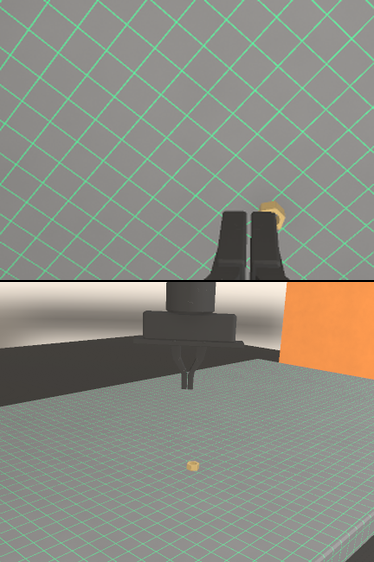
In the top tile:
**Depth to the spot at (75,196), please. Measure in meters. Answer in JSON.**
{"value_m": 0.208}

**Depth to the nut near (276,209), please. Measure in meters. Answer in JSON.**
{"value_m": 0.184}

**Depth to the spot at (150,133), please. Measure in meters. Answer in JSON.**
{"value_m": 0.185}

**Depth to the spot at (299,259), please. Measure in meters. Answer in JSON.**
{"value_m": 0.203}

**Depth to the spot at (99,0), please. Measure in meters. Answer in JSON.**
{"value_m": 0.162}

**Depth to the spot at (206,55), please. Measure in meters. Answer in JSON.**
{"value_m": 0.164}

